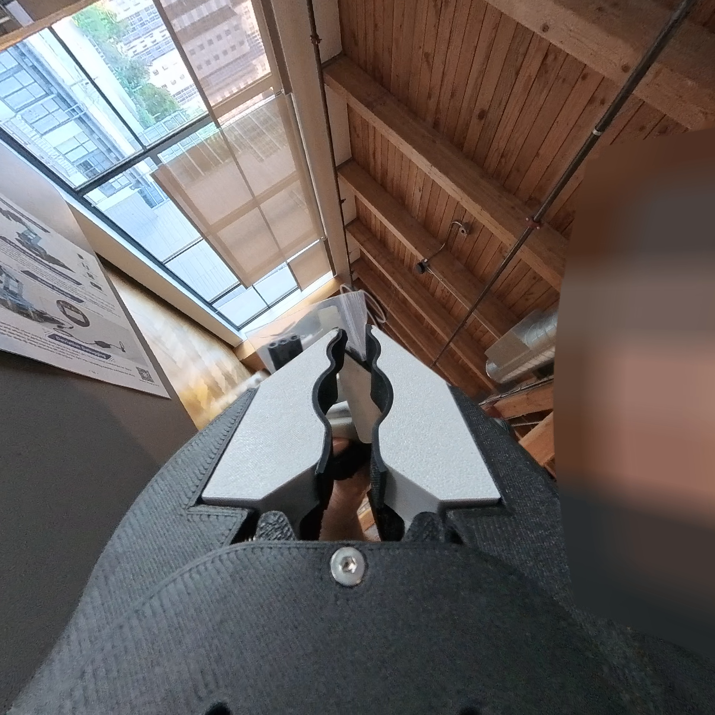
What's the range from the camera to the surface at (x=200, y=105)? Round it. Tell me briefly.

10ft or so.

i need the depth for the surface at (x=471, y=75)
Round it. Tell me briefly.

Around 7ft.

Out of the surface at (x=154, y=277) and the surface at (x=288, y=21), which one is the farther away? Answer in a sentence.

The surface at (x=154, y=277) lies farther out.

